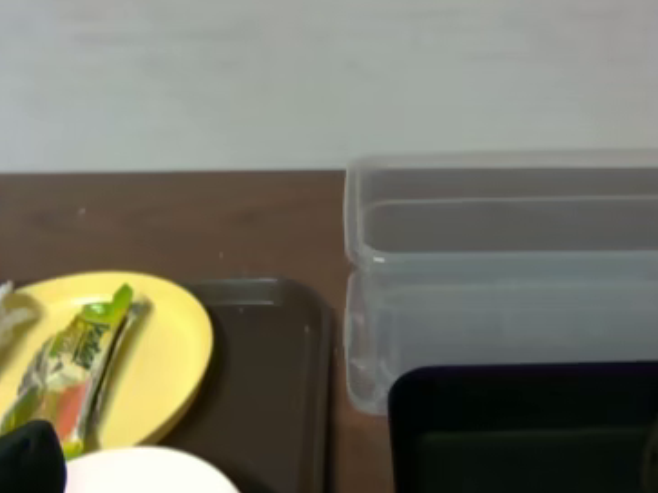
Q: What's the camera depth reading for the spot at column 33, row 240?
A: Approximately 20.7 inches
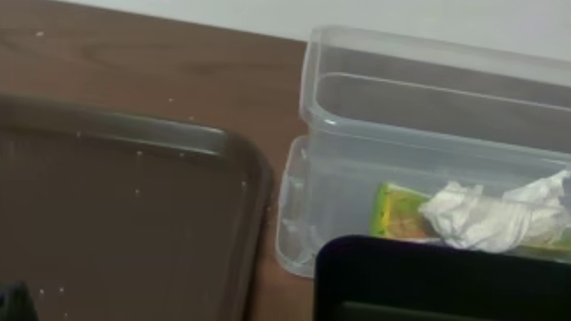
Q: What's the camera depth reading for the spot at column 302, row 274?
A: Approximately 13.2 inches
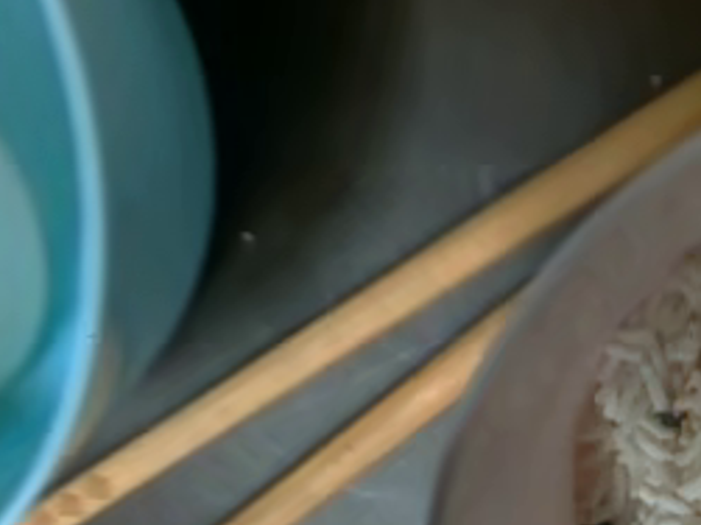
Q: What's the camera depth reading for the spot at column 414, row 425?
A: Approximately 5.6 inches
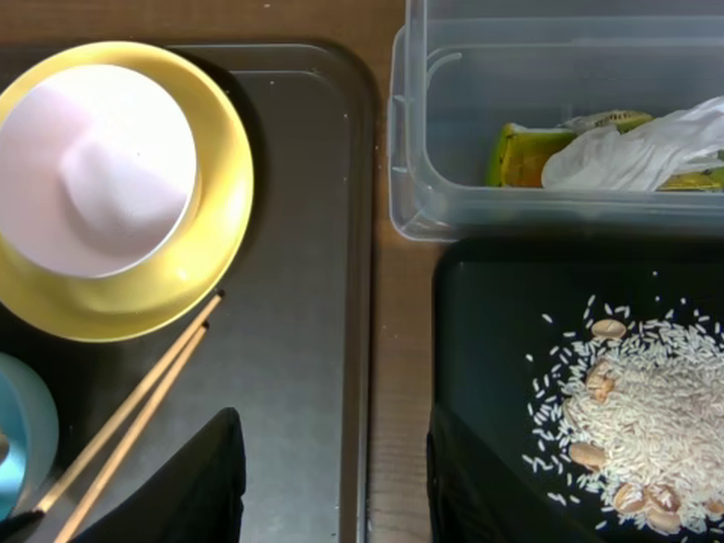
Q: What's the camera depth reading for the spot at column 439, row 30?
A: Approximately 12.1 inches
